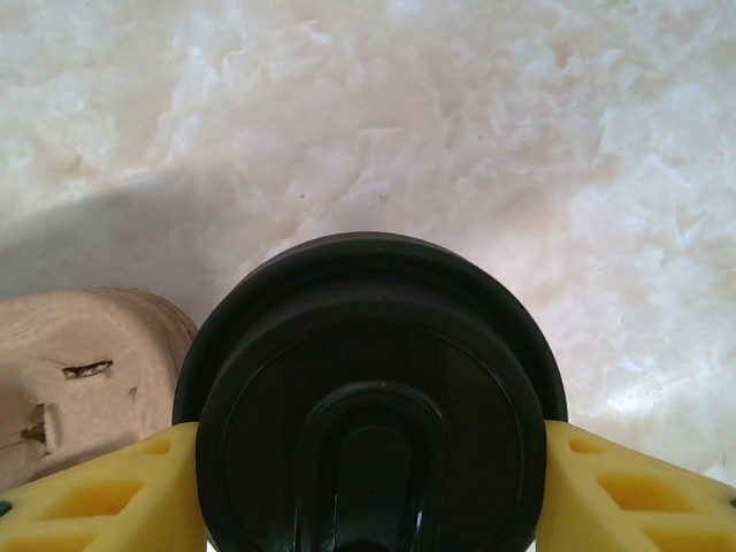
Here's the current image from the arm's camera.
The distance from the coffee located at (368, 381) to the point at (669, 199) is twenty-four centimetres.
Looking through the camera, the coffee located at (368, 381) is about eight centimetres away.
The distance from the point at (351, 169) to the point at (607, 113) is fourteen centimetres.
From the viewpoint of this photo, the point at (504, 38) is twenty-four centimetres away.
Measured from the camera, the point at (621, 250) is twenty-four centimetres away.
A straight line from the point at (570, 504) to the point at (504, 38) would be twenty-four centimetres long.
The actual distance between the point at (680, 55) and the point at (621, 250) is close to eleven centimetres.
